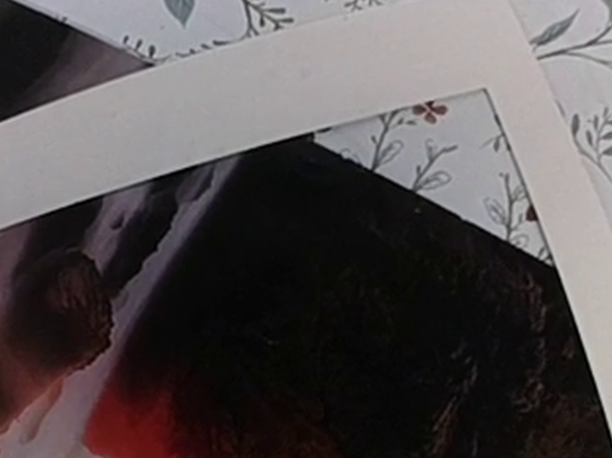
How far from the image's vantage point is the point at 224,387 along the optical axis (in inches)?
8.89

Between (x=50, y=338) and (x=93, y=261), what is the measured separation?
34 millimetres

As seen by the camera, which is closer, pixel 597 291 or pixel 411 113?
pixel 597 291

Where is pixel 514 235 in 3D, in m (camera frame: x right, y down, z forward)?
(0.075, 0.002, 0.233)

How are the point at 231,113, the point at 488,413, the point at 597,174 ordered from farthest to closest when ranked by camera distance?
1. the point at 231,113
2. the point at 597,174
3. the point at 488,413

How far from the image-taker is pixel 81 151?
26.2 cm

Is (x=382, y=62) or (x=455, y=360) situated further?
(x=382, y=62)

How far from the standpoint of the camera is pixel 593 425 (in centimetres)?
20.7

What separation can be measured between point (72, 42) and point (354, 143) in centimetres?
13.5

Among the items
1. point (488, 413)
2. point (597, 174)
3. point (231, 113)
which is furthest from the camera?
point (231, 113)

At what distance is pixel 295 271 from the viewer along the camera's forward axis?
236mm

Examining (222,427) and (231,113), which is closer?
(222,427)

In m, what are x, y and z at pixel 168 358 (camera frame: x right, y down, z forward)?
(-0.049, 0.045, 0.231)

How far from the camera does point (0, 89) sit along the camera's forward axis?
278mm

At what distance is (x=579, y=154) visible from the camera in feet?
0.788

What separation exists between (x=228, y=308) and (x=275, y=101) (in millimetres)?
83

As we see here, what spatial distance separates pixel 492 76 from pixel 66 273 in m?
0.181

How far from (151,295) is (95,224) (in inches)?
1.48

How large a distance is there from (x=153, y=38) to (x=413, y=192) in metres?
0.131

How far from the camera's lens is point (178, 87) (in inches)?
10.44

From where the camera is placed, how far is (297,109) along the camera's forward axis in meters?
0.256

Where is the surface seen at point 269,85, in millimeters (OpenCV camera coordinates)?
(-14, -56, 261)

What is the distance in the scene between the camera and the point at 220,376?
227 mm
